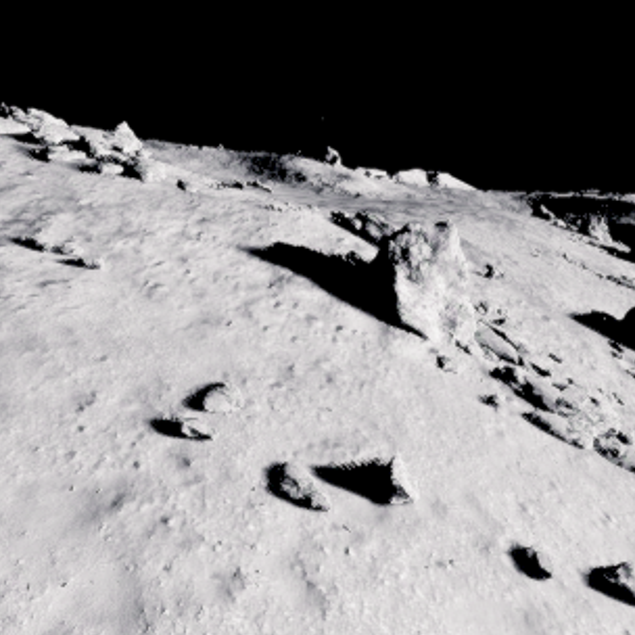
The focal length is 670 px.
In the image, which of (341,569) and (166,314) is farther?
(166,314)

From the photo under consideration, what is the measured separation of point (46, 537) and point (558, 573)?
7.47 metres

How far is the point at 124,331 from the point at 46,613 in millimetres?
6886

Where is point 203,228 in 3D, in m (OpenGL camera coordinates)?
(-3.34, 2.76, -20.56)

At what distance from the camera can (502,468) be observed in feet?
43.7

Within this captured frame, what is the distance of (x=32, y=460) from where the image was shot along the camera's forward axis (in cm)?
966

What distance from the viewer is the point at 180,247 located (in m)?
18.7

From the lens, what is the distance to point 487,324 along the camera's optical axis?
20.5 meters

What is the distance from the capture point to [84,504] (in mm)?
9110

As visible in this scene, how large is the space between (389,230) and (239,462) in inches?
652

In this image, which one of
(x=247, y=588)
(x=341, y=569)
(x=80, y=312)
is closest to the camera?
(x=247, y=588)

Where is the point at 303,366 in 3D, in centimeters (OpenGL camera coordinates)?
(-21, -99, -1450)

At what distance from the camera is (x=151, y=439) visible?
1074 cm

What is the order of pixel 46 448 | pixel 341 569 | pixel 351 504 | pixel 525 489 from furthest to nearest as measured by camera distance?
pixel 525 489 > pixel 351 504 > pixel 46 448 > pixel 341 569

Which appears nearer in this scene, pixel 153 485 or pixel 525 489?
pixel 153 485

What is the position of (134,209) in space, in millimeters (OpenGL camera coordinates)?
(-5346, 3291, -20437)

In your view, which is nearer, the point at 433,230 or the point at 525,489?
the point at 525,489

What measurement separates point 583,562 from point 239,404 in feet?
21.1

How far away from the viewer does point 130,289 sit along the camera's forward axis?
15.6 metres

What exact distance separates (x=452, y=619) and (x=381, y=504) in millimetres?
2245

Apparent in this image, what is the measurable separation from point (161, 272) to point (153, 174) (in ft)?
26.5

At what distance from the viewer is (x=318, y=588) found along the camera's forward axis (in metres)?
8.85

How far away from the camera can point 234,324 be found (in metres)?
15.2
